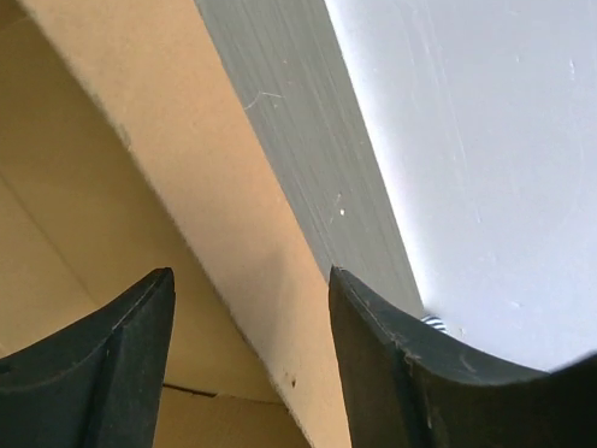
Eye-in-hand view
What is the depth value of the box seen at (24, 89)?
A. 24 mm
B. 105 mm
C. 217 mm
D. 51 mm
C
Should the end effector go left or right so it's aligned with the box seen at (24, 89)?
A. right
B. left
B
